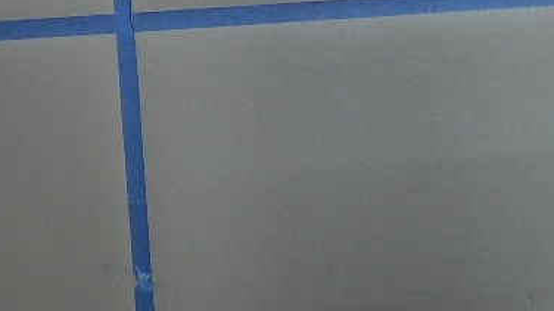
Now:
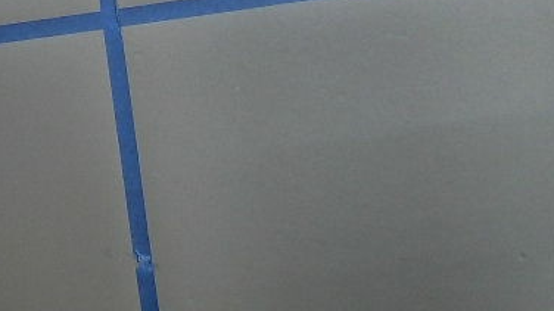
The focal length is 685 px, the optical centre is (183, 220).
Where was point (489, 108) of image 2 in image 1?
[508, 145]
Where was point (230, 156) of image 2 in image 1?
[240, 177]
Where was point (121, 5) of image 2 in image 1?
[136, 9]
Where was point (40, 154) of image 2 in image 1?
[41, 160]
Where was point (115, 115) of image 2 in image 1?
[123, 125]
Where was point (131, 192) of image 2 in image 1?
[135, 207]
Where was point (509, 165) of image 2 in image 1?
[523, 205]
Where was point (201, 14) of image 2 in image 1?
[220, 25]
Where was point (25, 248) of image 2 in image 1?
[20, 258]
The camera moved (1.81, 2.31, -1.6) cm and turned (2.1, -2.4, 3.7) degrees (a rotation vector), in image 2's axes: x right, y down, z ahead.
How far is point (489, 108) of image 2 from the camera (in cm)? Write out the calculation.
In image 1: (508, 145)
Lens distortion: small
Without the rotation = (508, 145) rotated by (-2.1, 2.4, -3.7) degrees = (538, 147)
Shift in x = 538 - 489 = 49 px
Pixels from centre = 538 - 183 = 355 px
Depth = (focal length × move right - pixels from centre × move ahead) / shift = (685 × 1.81 - 355 × (-1.6)) / 49 = (1239.85 - (-568)) / 49 = 1807.85 / 49 = 36.9 cm
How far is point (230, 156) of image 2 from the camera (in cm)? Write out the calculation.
In image 1: (240, 177)
Lens distortion: small
Without the rotation = (240, 177) rotated by (-2.1, 2.4, -3.7) degrees = (267, 197)
Shift in y = 197 - 156 = 41 px
Pixels from centre = 197 - 220 = -23 px
Depth = (focal length × move down - pixels from centre × move ahead) / shift = (685 × 2.31 - (-23) × (-1.6)) / 41 = (1582.35 - 36.8) / 41 = 1545.55 / 41 = 37.7 cm
